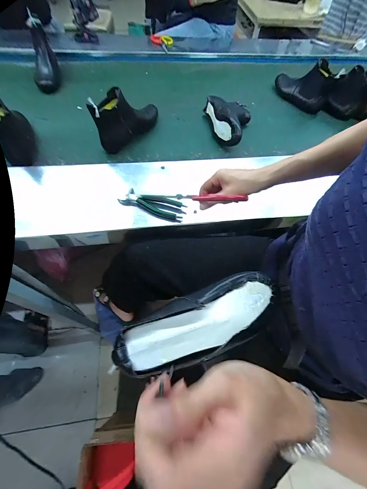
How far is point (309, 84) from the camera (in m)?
0.749
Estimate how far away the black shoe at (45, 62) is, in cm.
79.0
